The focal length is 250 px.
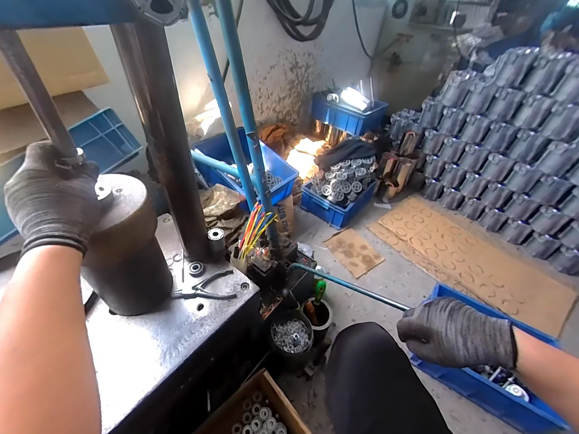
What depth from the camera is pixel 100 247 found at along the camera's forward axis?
0.37 meters

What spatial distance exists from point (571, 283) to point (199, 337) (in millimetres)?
1848

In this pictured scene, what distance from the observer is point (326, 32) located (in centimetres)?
157.8

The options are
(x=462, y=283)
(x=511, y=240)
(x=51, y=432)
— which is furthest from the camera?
(x=511, y=240)

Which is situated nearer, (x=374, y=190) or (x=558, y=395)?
(x=558, y=395)

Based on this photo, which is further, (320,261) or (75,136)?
(320,261)

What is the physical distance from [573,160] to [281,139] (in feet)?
4.69

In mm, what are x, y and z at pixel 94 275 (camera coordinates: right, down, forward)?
(-328, 99, 427)

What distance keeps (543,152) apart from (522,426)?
3.804 ft

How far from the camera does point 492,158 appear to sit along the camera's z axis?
54.05 inches

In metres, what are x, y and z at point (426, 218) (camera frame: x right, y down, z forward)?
(0.786, 0.006, 1.450)

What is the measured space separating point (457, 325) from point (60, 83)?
890 millimetres

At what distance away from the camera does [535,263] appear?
4.331ft

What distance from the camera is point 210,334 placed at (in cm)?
50.4

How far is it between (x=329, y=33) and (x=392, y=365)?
1.81 meters

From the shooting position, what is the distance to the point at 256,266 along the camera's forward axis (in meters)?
0.74

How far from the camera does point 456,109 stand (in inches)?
53.35

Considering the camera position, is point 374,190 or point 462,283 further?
point 374,190

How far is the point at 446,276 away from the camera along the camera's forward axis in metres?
1.20

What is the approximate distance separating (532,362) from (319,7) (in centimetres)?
176.8

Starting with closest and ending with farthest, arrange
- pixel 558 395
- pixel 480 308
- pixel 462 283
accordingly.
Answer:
pixel 558 395
pixel 480 308
pixel 462 283

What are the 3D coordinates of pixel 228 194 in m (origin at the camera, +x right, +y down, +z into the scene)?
(-0.216, -0.079, 0.894)

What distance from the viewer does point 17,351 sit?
200 mm
